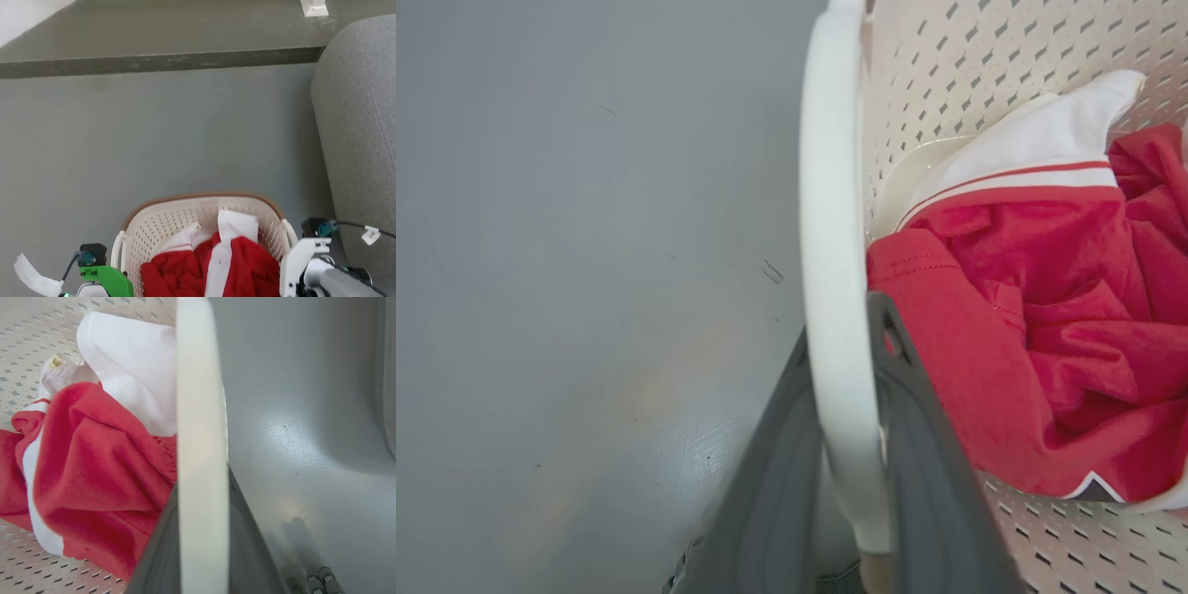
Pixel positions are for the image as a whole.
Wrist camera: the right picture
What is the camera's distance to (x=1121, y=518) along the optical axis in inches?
5.83

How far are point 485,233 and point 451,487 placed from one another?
0.188 meters

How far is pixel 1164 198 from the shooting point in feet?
0.528

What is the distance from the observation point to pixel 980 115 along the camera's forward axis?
190 millimetres

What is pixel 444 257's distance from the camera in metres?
0.342

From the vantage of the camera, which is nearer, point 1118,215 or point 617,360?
point 1118,215

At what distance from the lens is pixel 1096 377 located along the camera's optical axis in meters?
0.148

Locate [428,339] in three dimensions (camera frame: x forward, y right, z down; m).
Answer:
(0.320, -0.271, 0.032)

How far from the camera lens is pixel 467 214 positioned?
13.88 inches

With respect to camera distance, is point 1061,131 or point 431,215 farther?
point 431,215

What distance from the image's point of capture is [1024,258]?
159mm

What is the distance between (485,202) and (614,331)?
0.173 metres

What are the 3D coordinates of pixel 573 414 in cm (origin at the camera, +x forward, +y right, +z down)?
(29.2, -14.9, 8.1)

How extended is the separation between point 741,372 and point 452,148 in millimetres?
322

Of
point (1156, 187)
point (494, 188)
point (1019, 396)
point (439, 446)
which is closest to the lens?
point (1019, 396)

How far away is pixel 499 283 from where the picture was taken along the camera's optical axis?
1.050 feet

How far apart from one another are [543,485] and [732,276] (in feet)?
0.622
